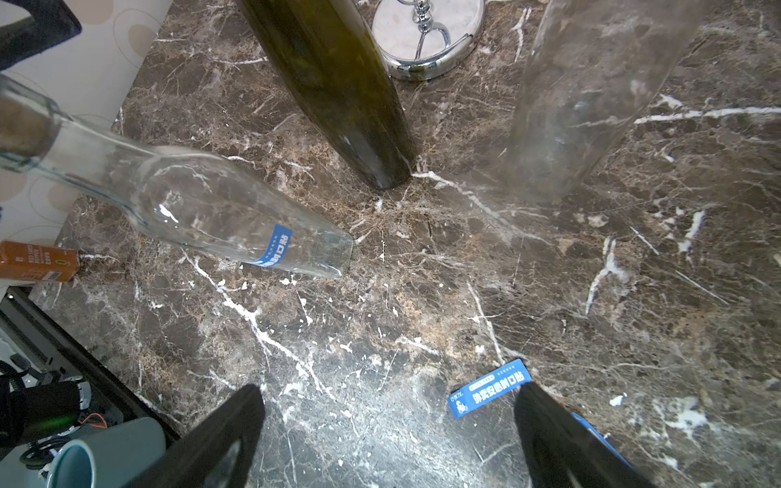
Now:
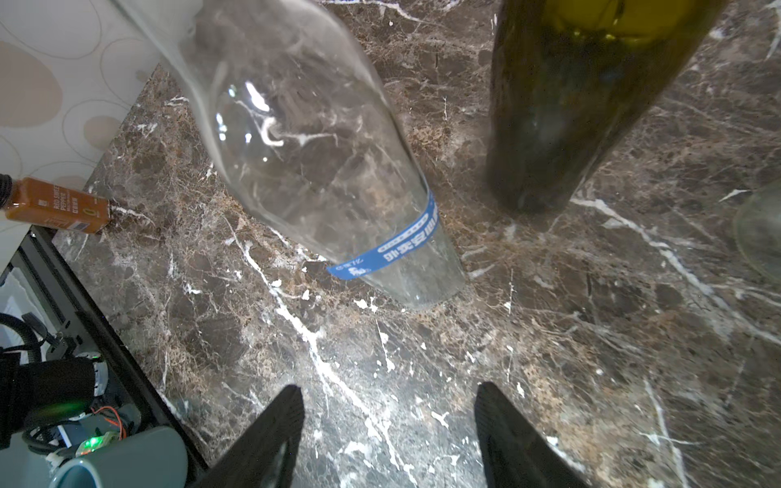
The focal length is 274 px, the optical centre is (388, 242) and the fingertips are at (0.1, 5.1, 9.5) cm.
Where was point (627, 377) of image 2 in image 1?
[457, 284]
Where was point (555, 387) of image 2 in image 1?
[416, 303]
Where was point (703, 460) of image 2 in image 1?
[504, 324]
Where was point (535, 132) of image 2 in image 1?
[349, 142]
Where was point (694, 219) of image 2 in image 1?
[485, 172]
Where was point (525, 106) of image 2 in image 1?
[331, 130]
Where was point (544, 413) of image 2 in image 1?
[411, 323]
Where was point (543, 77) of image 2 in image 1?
[322, 114]
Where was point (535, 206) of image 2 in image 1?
[390, 184]
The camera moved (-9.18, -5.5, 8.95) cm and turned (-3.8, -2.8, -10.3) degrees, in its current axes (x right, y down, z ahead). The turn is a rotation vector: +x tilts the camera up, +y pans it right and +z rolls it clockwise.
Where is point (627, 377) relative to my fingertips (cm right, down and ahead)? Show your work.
In image 1: (457, 284)
Lens distortion: small
Corrected for the turn = (457, 284) rotated by (3.8, 2.8, 10.3) degrees = (464, 279)
Shift in x = 464 − 627 = -163 px
Pixels from centre = 464 − 388 = 76 px
Depth = (focal length × move right − pixels from centre × move ahead) / shift = (274 × (-9.18) − 76 × 8.95) / (-163) = (-2515.32 − 680.2) / (-163) = -3195.52 / (-163) = 19.6 cm
Right of the camera ≈ 17.1 cm
Down from the camera ≈ 9.1 cm
Offset = (right, down, depth) − fingertips = (17.1, 9.1, 19.6) − (0.1, 5.1, 9.5) = (17.0, 4.0, 10.1) cm
Is that point where the fingertips would close? no
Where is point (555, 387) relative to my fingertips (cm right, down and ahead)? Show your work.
In image 1: (416, 303)
Lens distortion: small
Corrected for the turn = (416, 303) rotated by (3.8, 2.8, 10.3) degrees = (419, 290)
Shift in x = 419 − 555 = -136 px
Pixels from centre = 419 − 388 = 31 px
Depth = (focal length × move right − pixels from centre × move ahead) / shift = (274 × (-9.18) − 31 × 8.95) / (-136) = (-2515.32 − 277.45) / (-136) = -2792.77 / (-136) = 20.5 cm
Right of the camera ≈ 12.5 cm
Down from the camera ≈ 10.2 cm
Offset = (right, down, depth) − fingertips = (12.5, 10.2, 20.5) − (0.1, 5.1, 9.5) = (12.4, 5.1, 11.0) cm
Is that point where the fingertips would close? no
